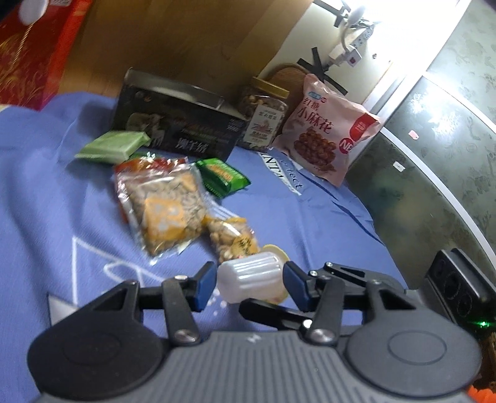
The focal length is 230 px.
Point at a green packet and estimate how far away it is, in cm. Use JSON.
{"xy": [222, 177], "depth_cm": 29.0}
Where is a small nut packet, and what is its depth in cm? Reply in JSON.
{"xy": [232, 240], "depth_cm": 22.4}
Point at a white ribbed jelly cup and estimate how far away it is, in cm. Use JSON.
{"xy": [253, 276], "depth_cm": 15.3}
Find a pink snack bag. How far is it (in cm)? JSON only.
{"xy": [325, 133], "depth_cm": 52.2}
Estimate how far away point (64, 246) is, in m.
0.133
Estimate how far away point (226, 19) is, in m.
0.327
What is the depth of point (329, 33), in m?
0.433
